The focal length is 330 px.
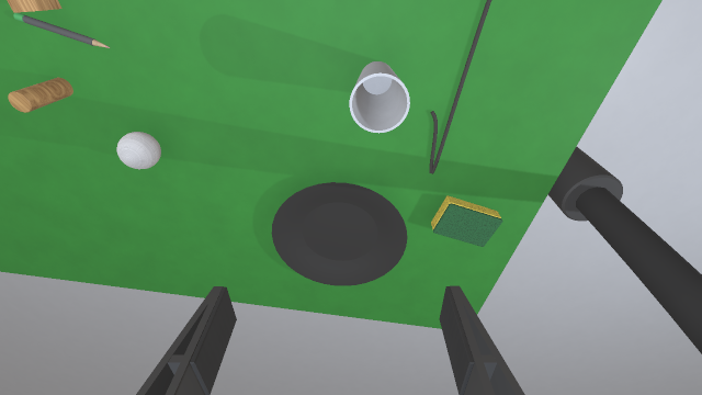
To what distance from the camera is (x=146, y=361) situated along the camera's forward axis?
6.809ft

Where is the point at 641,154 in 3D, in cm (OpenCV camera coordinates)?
(102.9, -15.4, 115.3)

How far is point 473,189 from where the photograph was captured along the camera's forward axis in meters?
0.54

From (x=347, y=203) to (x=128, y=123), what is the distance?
0.36m

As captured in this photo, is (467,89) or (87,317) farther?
(87,317)

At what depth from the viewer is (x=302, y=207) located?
0.57m

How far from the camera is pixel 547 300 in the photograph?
1.60m

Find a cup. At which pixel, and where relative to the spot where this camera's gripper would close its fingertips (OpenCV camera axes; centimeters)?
(378, 99), offset (4.3, -17.2, 33.1)

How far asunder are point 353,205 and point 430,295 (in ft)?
0.94

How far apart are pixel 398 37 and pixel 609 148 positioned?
1.12 meters

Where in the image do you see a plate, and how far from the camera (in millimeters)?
[339, 234], 605 millimeters

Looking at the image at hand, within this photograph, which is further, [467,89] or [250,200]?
[250,200]

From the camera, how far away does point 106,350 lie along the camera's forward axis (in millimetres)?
2022

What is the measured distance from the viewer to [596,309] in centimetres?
162.3

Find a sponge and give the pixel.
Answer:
(465, 222)

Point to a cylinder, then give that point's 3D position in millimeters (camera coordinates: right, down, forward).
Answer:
(40, 94), at (-410, -135, 429)

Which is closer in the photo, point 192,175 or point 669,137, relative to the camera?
point 192,175

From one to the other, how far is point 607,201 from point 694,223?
1.31 metres

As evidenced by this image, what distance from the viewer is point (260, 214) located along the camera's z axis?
0.59 m

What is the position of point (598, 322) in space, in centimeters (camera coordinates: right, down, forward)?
(127.3, 64.0, 167.4)

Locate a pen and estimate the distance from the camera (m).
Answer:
(58, 30), 0.425 m

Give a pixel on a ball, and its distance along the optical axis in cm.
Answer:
[138,150], 47.3 cm

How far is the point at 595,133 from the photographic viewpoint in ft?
3.67
